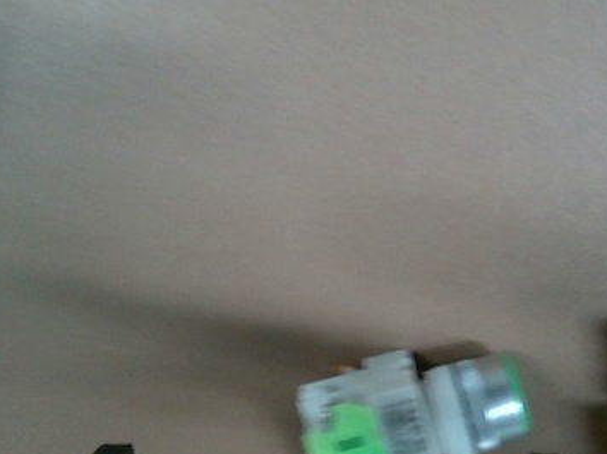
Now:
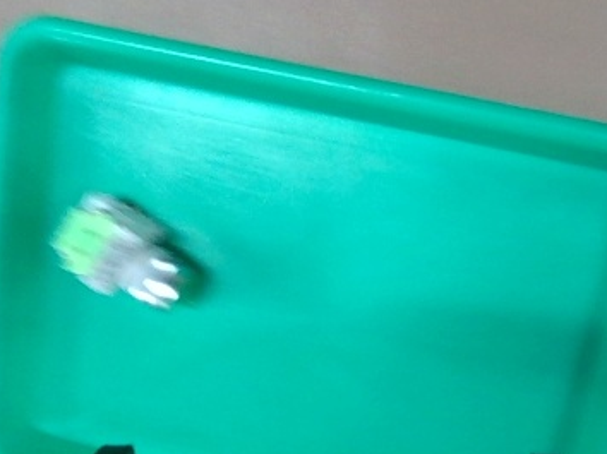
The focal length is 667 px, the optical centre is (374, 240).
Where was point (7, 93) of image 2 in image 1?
out of view
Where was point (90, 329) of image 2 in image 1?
out of view
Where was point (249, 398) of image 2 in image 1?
out of view
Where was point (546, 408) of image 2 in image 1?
out of view
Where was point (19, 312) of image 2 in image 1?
out of view
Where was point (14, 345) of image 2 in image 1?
out of view
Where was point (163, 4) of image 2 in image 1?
out of view
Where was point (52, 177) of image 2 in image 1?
out of view
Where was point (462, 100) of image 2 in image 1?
out of view
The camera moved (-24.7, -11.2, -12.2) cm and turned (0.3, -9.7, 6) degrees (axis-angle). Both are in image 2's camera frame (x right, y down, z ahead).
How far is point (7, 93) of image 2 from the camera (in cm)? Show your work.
In image 1: out of view, so can't triangulate
Estimated depth ≈ 32.3 cm
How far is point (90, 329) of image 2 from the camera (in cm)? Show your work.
In image 1: out of view, so can't triangulate
Estimated depth ≈ 36.8 cm
